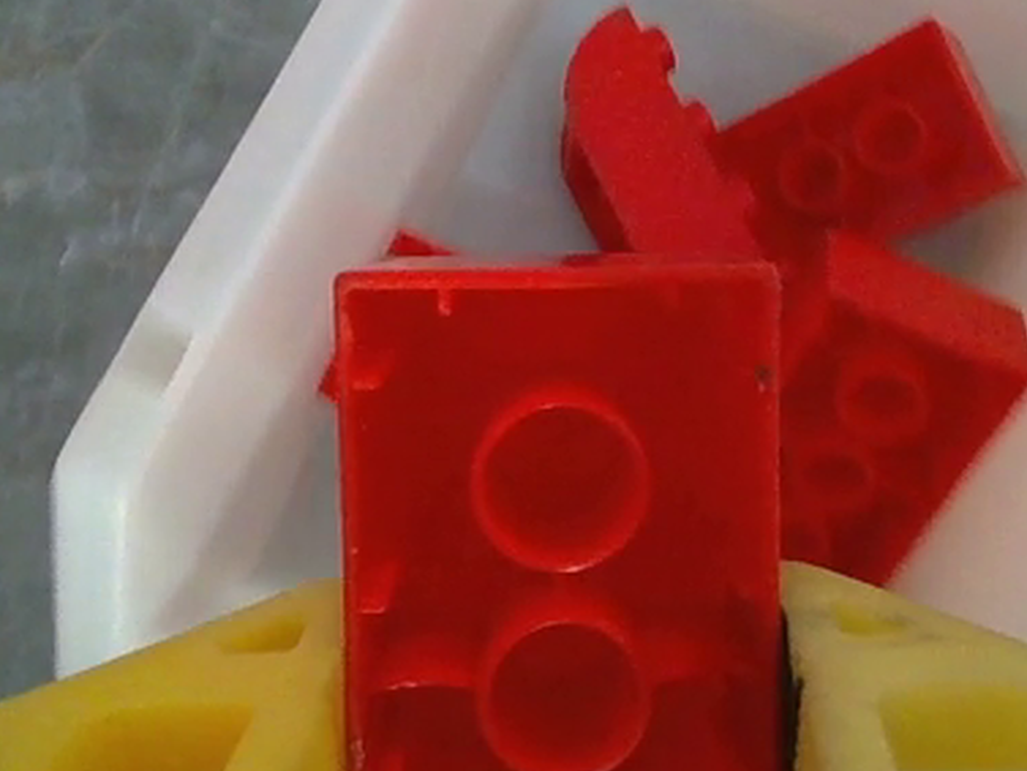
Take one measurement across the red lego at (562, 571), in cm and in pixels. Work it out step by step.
True size ≈ 3.1 cm
Edges: (343, 573), (776, 570)
Size in pixels = √((776 - 343)² + (573 - 570)²) = 433 px
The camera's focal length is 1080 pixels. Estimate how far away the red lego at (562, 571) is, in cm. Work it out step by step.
Distance = focal length · true size / size in pixels = 1080 · 3.1 / 433 = 7.7 cm
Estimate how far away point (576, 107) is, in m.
0.184
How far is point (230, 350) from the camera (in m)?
0.135
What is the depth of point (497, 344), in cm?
7.6
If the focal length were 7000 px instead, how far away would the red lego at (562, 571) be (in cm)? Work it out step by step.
Distance = focal length · true size / size in pixels = 7000 · 3.1 / 433 = 50.1 cm
